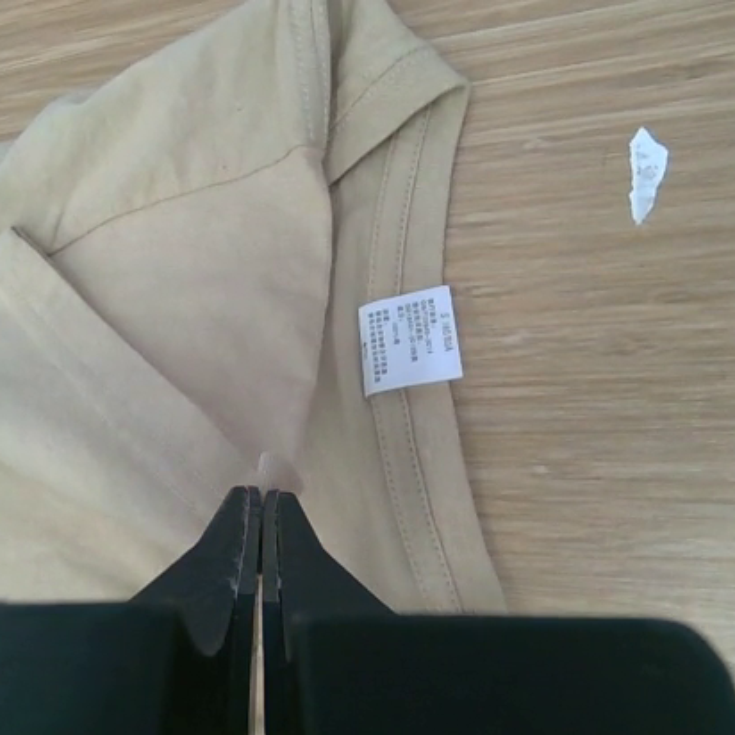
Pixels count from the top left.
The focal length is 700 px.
**Question:** Edge to edge, how wide is the small white neck label near (409,339)?
**Answer:** 0.031 m, roughly.

**Question:** Which is closer: the tan t-shirt near (16,355), the small white neck label near (409,339)?
**Answer:** It's the small white neck label.

